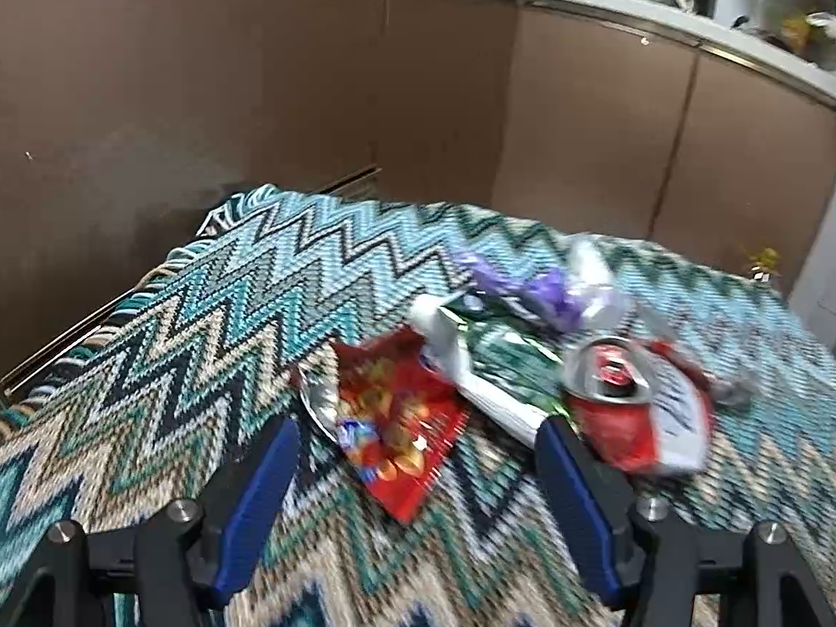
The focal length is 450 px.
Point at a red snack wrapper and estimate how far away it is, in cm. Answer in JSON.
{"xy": [389, 392], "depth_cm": 18.5}
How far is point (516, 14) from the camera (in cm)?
90.0
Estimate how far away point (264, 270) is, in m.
0.315
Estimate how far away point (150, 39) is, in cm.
25.9
